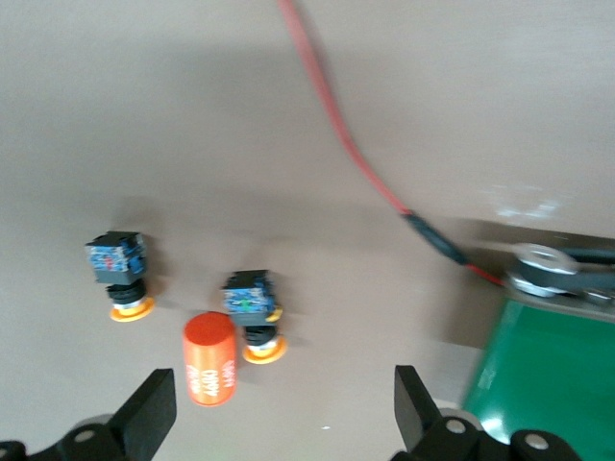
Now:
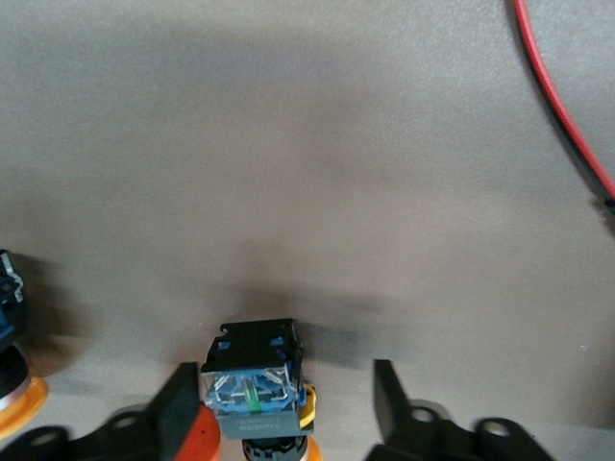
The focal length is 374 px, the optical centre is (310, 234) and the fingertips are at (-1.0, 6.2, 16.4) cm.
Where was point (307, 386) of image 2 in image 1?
[278, 306]
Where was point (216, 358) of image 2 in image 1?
[229, 285]
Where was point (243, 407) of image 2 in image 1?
[240, 308]
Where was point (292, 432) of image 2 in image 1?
[264, 323]
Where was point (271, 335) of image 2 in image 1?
[256, 276]
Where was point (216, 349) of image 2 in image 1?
[230, 281]
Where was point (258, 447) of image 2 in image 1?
[249, 331]
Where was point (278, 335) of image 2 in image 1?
[258, 276]
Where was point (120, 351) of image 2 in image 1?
[188, 284]
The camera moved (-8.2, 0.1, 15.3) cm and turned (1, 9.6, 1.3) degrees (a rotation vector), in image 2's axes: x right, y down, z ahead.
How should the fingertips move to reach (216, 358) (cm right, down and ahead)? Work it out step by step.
Same point in image 1: (229, 285)
Lens distortion: small
Corrected for the turn = (229, 285) rotated by (-1, -9.6, -1.3) degrees = (161, 297)
Shift in y = 297 − 358 = -61 px
Pixels from centre = 297 − 234 = 63 px
Depth = (focal length × move down − pixels from centre × move ahead) / shift = (374 × 0.1 − 63 × 15.3) / (-61) = (37.4 − 963.9) / (-61) = -926.5 / (-61) = 15.2 cm
Right of the camera = (x − centre x) × depth / focal length = (216 − 310) × 15.2 / 374 = -3.8 cm
Down from the camera = (y − centre y) × depth / focal length = (358 − 234) × 15.2 / 374 = 5.0 cm
From the fingertips = (right, down, depth) − fingertips = (-3.8, 5.0, 15.2) − (-1.0, 6.2, 16.4) = (-2.8, -1.2, -1.2) cm
Between the fingers? maybe
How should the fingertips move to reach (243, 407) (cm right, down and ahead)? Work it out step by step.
Same point in image 1: (240, 308)
Lens distortion: small
Corrected for the turn = (240, 308) rotated by (-1, -9.6, -1.3) degrees = (174, 321)
Shift in y = 321 − 407 = -86 px
Pixels from centre = 321 − 234 = 87 px
Depth = (focal length × move down − pixels from centre × move ahead) / shift = (374 × 0.1 − 87 × 15.3) / (-86) = (37.4 − 1331.1) / (-86) = -1293.7 / (-86) = 15.0 cm
Right of the camera = (x − centre x) × depth / focal length = (243 − 310) × 15.0 / 374 = -2.7 cm
Down from the camera = (y − centre y) × depth / focal length = (407 − 234) × 15.0 / 374 = 6.9 cm
From the fingertips = (right, down, depth) − fingertips = (-2.7, 6.9, 15.0) − (-1.0, 6.2, 16.4) = (-1.7, 0.7, -1.4) cm
Between the fingers? yes
